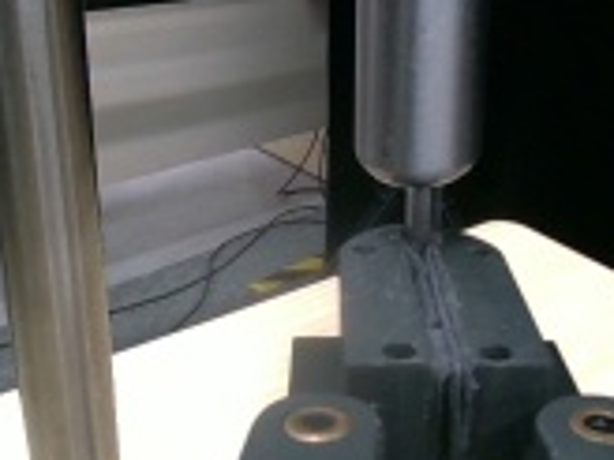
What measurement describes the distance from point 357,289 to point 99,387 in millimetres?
81

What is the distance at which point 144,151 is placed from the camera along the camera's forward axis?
1.580m

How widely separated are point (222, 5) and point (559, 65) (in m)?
0.638

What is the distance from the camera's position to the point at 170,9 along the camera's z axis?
149.3cm

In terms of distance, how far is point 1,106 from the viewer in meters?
0.129

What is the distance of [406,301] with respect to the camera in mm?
91

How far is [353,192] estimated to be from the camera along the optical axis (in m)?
1.531

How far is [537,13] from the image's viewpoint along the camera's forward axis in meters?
1.342

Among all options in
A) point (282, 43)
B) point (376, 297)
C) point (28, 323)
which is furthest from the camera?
point (282, 43)

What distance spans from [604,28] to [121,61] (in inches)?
32.48

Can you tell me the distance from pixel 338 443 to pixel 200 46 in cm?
155.0

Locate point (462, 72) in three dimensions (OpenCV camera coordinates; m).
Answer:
(0.018, -0.018, 0.095)

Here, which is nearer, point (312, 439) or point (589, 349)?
point (312, 439)

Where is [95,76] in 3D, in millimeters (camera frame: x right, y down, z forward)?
(-372, -271, 1457)

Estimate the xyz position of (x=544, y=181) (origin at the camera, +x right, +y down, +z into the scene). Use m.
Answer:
(0.422, -0.086, 1.427)

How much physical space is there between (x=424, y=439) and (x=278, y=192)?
207.8 centimetres

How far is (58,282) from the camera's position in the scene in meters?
0.143

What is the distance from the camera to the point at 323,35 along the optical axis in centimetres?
174.7

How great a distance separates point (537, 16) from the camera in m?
1.345

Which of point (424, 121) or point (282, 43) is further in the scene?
point (282, 43)

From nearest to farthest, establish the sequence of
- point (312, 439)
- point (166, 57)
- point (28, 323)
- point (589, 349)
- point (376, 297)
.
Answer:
1. point (312, 439)
2. point (376, 297)
3. point (28, 323)
4. point (589, 349)
5. point (166, 57)

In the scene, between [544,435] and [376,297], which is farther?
[376,297]

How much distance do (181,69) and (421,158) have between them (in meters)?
1.510
